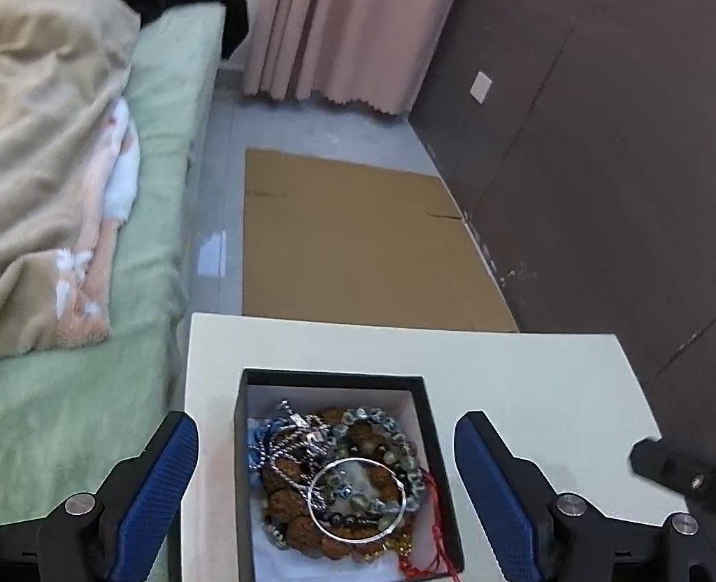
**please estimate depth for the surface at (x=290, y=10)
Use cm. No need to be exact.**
121 centimetres or so.

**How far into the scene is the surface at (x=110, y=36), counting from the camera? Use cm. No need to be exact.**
Estimated at 43 centimetres.

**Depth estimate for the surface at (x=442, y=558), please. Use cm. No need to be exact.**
It's roughly 18 centimetres from the lens.

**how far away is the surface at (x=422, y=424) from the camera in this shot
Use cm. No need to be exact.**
Somewhere near 23 centimetres.

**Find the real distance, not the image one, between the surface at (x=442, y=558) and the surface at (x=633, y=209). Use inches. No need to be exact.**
33 inches

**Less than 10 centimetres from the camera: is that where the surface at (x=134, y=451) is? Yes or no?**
No.

